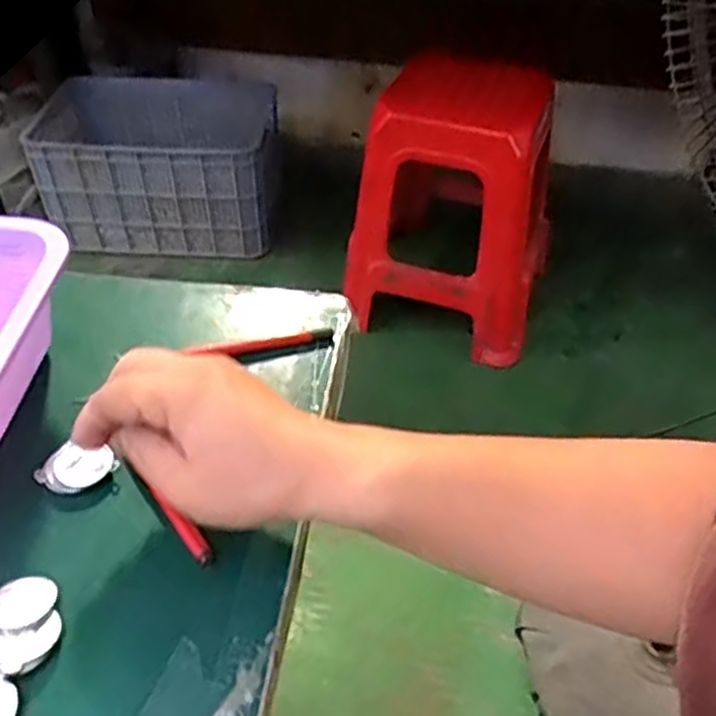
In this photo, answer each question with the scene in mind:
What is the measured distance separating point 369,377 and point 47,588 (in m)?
1.215

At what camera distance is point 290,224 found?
1.937 m

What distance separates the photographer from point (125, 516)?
0.363 meters

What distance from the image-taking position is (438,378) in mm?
1524

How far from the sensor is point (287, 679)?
100.0 cm

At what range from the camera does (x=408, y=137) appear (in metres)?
1.212

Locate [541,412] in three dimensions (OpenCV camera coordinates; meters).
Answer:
(0.391, 0.117, 1.551)

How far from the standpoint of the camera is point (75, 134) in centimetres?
170.1

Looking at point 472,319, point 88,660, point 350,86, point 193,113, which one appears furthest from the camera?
point 350,86

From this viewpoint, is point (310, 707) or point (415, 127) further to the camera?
point (415, 127)

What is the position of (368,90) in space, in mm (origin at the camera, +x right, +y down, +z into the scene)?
(26, -675, 1852)

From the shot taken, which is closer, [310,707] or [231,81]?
[310,707]

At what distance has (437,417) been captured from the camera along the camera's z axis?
1561 millimetres

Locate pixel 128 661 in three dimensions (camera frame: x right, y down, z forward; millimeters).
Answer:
(-100, 132, 316)

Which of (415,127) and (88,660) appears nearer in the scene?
(88,660)

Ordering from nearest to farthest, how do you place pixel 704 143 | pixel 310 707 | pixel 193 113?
pixel 704 143
pixel 310 707
pixel 193 113

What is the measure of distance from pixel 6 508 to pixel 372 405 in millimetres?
1200

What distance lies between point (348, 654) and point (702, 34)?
87.3 centimetres

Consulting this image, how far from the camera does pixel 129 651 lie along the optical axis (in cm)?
31.9

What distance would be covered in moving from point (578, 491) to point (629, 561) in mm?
35

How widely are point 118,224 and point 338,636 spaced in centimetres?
103.0

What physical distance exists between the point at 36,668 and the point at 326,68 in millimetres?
1679

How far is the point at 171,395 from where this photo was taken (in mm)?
299
